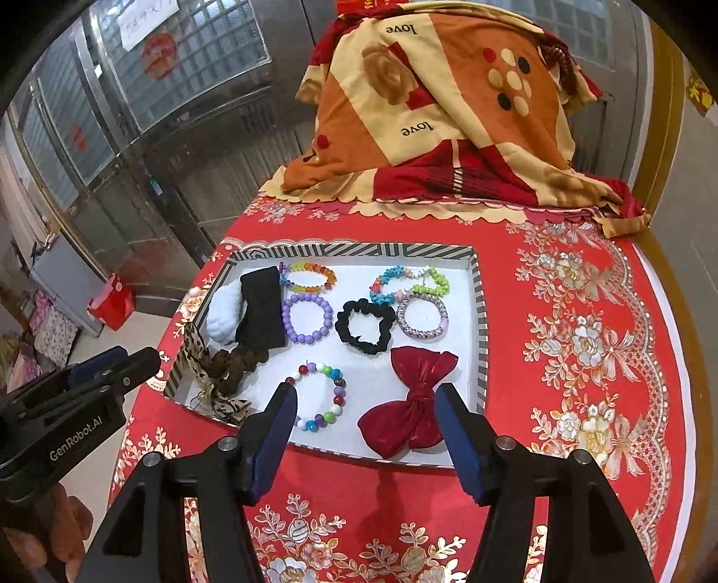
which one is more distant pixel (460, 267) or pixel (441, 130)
pixel (441, 130)
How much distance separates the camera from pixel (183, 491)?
6.1 centimeters
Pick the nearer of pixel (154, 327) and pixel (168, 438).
pixel (168, 438)
